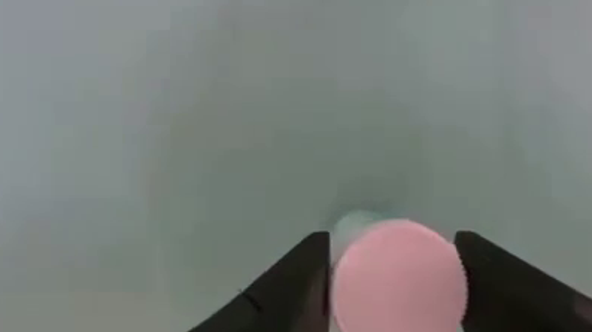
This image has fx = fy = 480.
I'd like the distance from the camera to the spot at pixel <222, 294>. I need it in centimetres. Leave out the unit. 14.4
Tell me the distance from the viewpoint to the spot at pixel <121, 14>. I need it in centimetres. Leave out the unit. 14.1
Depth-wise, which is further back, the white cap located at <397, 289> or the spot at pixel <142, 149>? spot at pixel <142, 149>
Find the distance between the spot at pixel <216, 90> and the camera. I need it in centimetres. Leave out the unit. 14.5
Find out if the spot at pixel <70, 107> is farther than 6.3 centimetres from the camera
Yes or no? yes
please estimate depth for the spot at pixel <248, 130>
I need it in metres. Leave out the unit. 0.146
